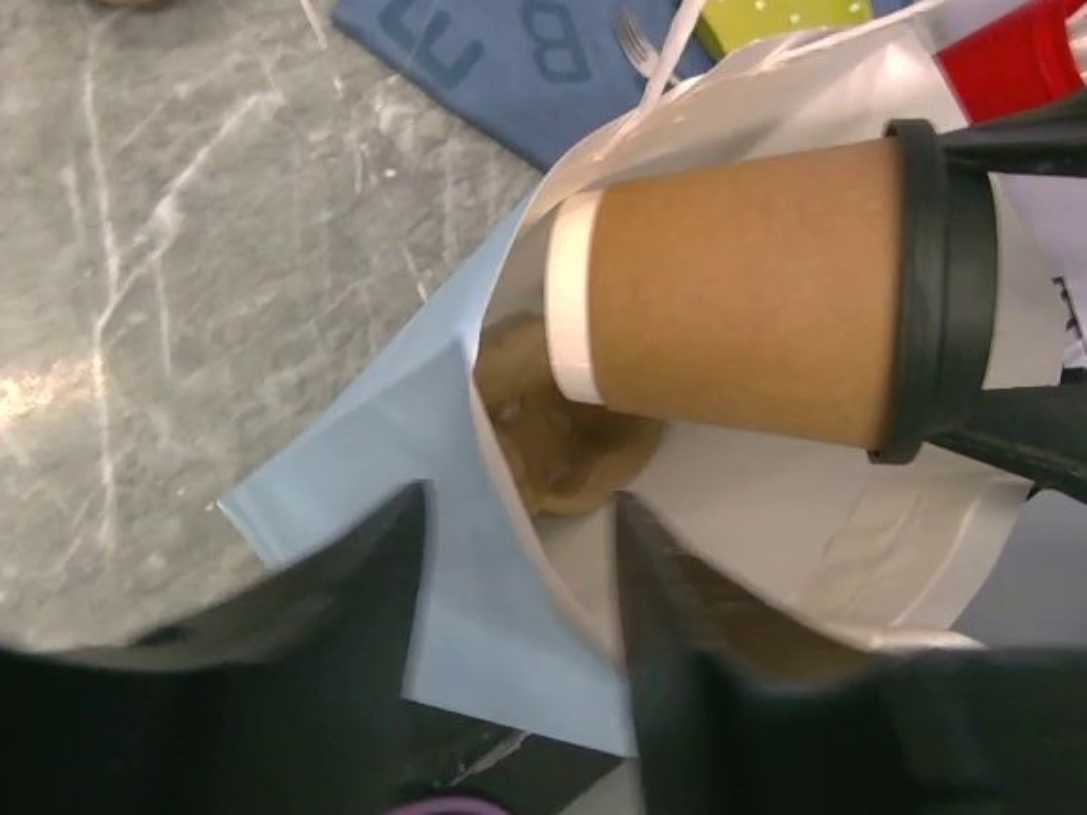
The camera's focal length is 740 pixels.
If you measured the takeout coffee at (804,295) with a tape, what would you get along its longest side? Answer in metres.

0.104

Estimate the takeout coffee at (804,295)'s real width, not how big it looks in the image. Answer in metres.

0.068

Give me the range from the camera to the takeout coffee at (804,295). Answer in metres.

0.166

